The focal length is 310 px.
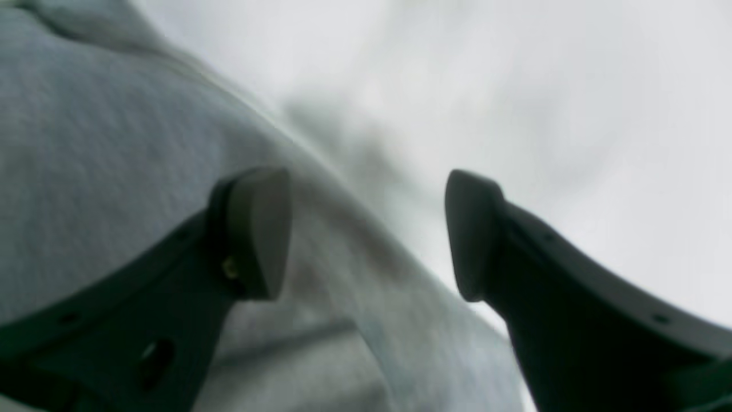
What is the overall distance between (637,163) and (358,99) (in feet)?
0.502

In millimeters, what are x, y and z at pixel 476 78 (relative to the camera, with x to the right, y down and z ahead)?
(58, -68, 166)

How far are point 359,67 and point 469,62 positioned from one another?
5.8cm

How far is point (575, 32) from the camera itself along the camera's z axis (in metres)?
0.165

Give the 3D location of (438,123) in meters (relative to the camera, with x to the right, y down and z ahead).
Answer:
(0.038, -0.044, 0.168)

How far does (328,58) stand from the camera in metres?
0.168

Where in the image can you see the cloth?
(86, 142)

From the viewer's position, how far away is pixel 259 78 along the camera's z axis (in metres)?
0.169

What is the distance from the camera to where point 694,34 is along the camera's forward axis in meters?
0.165

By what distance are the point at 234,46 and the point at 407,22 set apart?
94mm

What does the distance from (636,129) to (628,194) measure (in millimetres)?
35

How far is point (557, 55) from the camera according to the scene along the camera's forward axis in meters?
0.165

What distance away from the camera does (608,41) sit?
165 mm

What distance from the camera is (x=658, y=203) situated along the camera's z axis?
0.542 ft

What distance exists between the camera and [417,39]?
16.5cm
